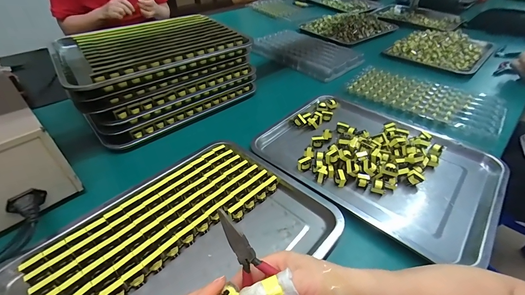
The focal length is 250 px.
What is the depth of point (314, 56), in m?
0.862
